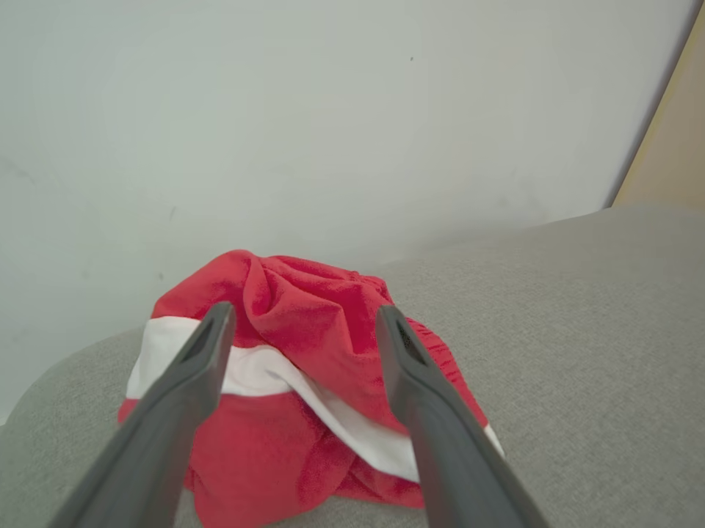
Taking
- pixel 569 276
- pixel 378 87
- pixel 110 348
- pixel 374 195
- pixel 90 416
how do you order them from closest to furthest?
pixel 90 416 → pixel 110 348 → pixel 569 276 → pixel 378 87 → pixel 374 195

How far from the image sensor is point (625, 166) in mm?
957

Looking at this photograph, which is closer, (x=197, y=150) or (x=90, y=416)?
(x=90, y=416)

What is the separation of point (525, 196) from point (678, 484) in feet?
2.340

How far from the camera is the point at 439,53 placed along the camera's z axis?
54.6 cm

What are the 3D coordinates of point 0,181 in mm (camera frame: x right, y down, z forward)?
(-376, -91, 337)

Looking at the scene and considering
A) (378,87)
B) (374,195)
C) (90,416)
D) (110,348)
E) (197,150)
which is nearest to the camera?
(90,416)

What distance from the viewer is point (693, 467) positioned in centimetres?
17.4

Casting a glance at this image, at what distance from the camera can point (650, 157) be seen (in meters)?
0.842

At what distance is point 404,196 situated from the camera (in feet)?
2.092

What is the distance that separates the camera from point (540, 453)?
18.0 cm

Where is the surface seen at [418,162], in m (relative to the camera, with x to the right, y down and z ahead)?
(0.105, -0.166, 0.618)

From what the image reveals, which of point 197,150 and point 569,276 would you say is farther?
point 197,150

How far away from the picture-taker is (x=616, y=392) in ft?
0.719

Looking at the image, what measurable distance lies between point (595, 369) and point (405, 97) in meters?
0.448

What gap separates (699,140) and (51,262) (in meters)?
1.215

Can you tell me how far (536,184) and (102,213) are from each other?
2.625 ft

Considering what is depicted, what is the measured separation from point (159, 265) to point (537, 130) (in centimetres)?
70.5

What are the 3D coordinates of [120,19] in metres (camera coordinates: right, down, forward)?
(-0.232, -0.247, 0.341)

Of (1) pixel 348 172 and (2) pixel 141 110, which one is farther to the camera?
(1) pixel 348 172

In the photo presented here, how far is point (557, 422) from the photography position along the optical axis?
0.198m

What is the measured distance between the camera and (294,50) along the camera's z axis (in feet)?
1.450

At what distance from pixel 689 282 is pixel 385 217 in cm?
40.0
